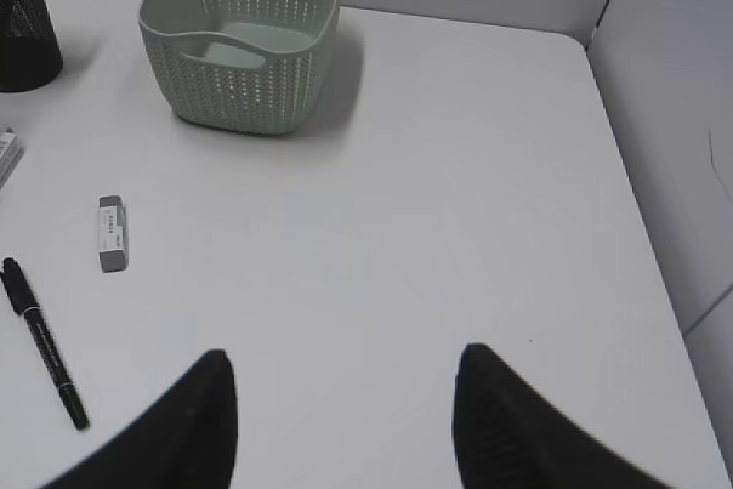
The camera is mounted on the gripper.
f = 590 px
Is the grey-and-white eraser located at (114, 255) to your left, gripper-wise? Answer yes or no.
yes
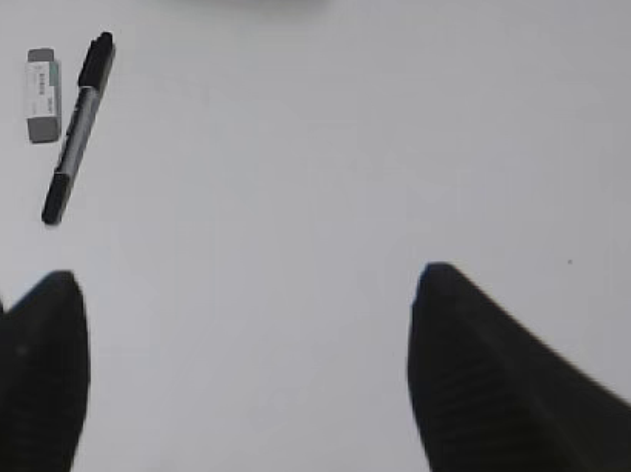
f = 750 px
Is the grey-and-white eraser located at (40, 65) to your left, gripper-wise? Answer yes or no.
yes
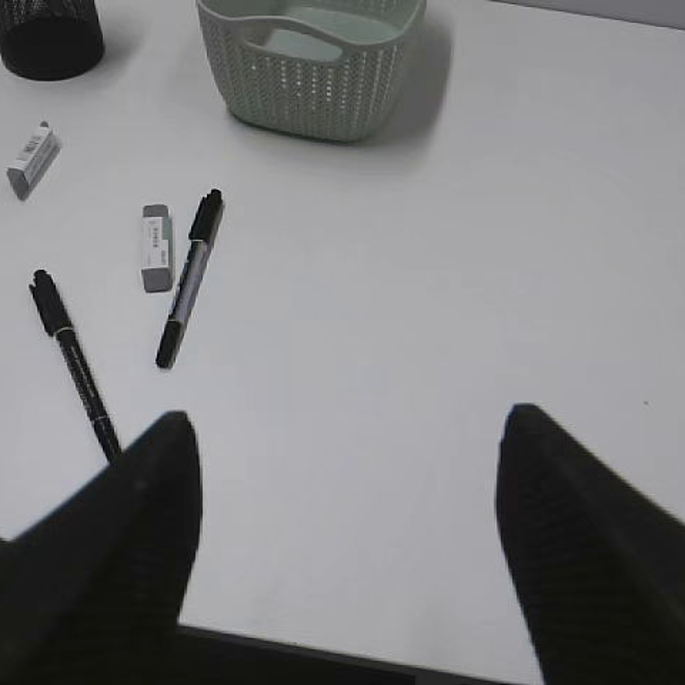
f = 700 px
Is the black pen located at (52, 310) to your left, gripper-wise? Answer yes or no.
yes
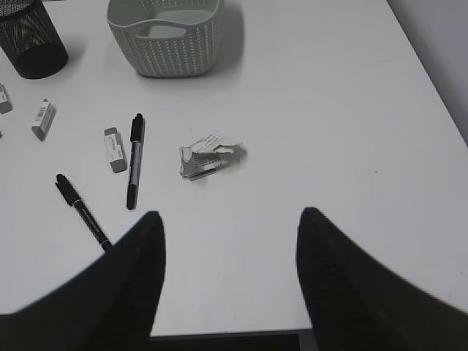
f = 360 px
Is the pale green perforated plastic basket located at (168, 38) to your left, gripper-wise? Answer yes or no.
yes
